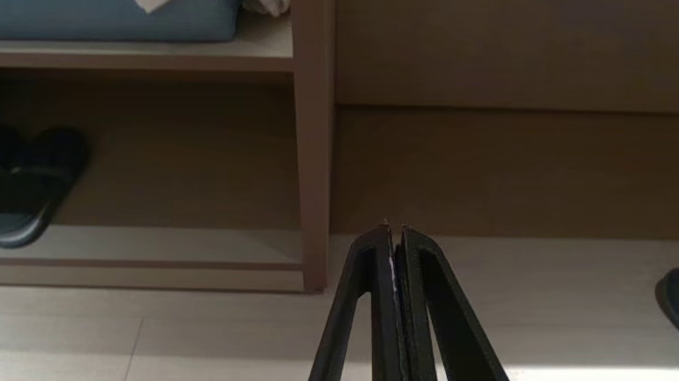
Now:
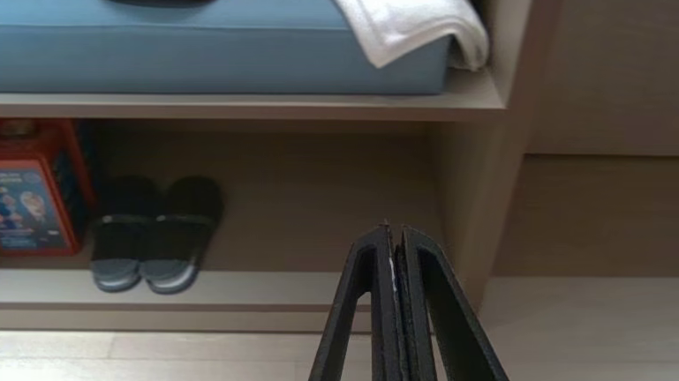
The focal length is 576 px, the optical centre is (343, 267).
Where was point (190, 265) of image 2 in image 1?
[36, 219]
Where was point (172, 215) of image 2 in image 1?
[26, 167]
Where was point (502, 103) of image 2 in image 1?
[291, 52]
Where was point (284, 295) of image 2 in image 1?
[129, 251]
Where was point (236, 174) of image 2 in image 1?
[109, 124]
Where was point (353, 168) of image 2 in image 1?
[232, 119]
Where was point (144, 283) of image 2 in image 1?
out of view
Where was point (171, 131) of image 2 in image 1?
[53, 79]
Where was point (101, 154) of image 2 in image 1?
out of view
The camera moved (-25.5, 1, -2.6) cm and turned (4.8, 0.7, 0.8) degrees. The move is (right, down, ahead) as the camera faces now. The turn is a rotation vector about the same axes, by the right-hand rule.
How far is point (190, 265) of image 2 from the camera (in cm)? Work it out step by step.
Match in image 1: (36, 219)
Lens distortion: small
Corrected for the turn = (36, 219) rotated by (-4.8, -0.7, -0.8) degrees = (28, 272)
Disparity in x = 28 − 190 = -162 px
Pixels from centre = 28 − 343 = -315 px
Depth = (focal length × move right − pixels from centre × move ahead) / disparity = (576 × (-25.5) − (-315) × (-2.6)) / (-162) = (-14688 − 819) / (-162) = -15507 / (-162) = 95.7 cm
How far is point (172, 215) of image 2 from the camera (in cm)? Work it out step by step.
Match in image 1: (26, 167)
Lens distortion: small
Corrected for the turn = (26, 167) rotated by (-4.8, -0.7, -0.8) degrees = (19, 220)
Disparity in x = 19 − 172 = -153 px
Pixels from centre = 19 − 343 = -324 px
Depth = (focal length × move right − pixels from centre × move ahead) / disparity = (576 × (-25.5) − (-324) × (-2.6)) / (-153) = (-14688 − 842.4) / (-153) = -15530.4 / (-153) = 101.5 cm
